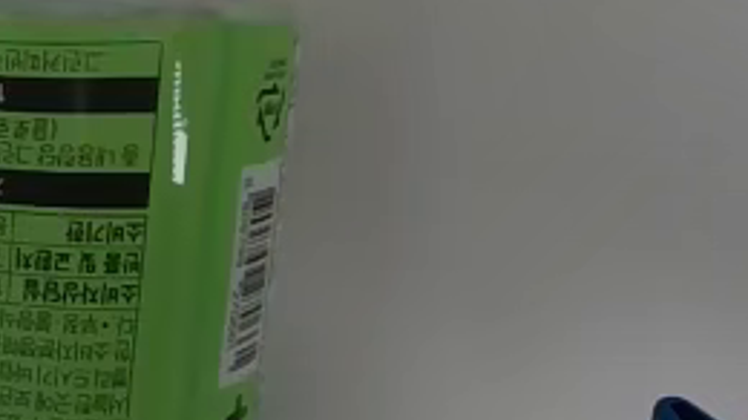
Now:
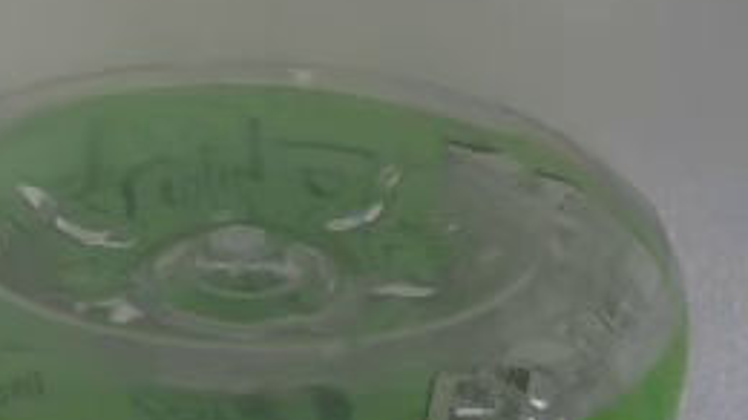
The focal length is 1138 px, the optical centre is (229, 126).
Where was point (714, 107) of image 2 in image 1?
out of view
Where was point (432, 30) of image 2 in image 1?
out of view
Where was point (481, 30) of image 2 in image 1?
out of view
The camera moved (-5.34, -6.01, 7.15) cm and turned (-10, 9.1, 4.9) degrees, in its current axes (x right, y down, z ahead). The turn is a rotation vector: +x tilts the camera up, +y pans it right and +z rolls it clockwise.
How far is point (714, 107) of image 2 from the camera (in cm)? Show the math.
Match in image 1: out of view, so can't triangulate
Estimated depth ≈ 11.9 cm
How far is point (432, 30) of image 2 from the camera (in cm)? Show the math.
Match in image 1: out of view, so can't triangulate
Estimated depth ≈ 11.9 cm
